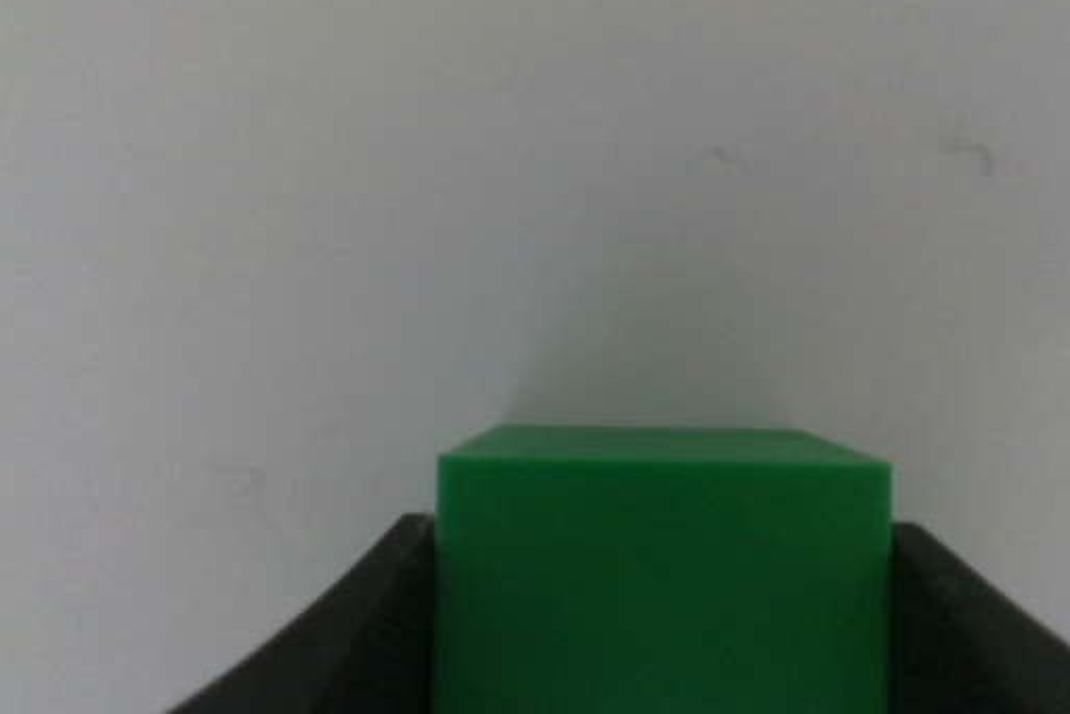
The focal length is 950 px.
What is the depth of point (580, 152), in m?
0.160
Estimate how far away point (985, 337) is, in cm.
16.2
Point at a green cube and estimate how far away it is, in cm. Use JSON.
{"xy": [659, 557], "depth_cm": 10.9}
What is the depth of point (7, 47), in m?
0.156
